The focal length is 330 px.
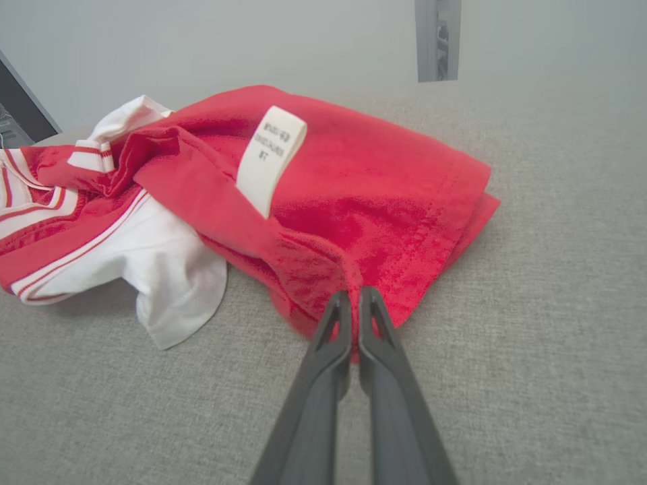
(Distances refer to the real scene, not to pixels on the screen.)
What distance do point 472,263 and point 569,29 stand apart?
0.53 metres

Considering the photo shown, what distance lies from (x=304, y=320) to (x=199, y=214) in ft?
0.22

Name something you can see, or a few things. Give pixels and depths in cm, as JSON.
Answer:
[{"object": "label", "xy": [271, 158], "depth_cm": 11.1}, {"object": "garment", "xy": [350, 182], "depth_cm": 14.3}]

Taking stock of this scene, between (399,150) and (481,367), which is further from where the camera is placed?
(399,150)

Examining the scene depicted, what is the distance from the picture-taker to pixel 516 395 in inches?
4.13

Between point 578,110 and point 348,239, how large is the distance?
207mm

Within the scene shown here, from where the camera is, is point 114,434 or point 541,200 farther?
point 541,200

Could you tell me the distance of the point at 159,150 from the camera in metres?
0.20

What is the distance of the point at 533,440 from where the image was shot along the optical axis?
94 millimetres

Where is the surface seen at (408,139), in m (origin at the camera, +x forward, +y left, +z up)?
(0.149, -0.038, 0.046)

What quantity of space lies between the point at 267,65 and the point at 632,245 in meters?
0.65

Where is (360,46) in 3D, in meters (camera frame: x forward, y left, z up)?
(0.573, -0.062, 0.325)

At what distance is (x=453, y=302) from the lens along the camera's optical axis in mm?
135

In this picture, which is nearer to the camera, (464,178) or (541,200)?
(464,178)

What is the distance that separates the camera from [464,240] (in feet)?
0.45

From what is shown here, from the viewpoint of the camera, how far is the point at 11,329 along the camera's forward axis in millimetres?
194

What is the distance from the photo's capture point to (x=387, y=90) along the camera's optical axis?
0.32 meters

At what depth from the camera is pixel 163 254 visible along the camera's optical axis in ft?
0.49
